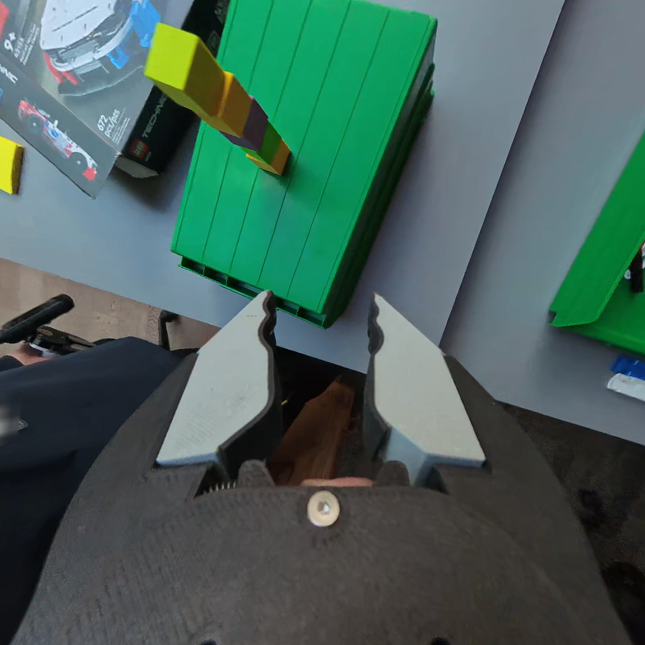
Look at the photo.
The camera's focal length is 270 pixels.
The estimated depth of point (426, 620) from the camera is 1.5 inches.
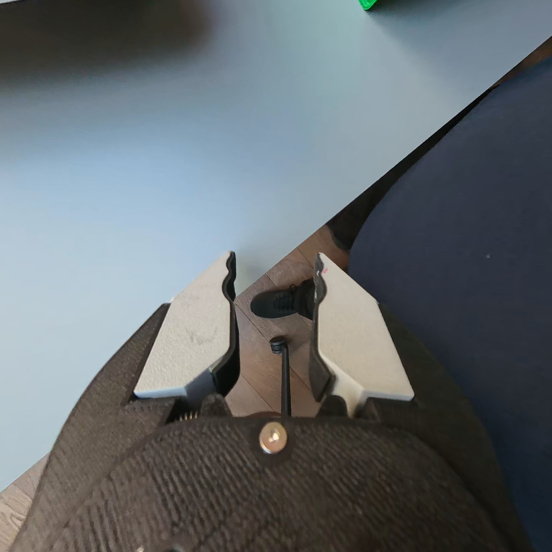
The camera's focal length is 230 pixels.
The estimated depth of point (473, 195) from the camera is 5.0 inches.
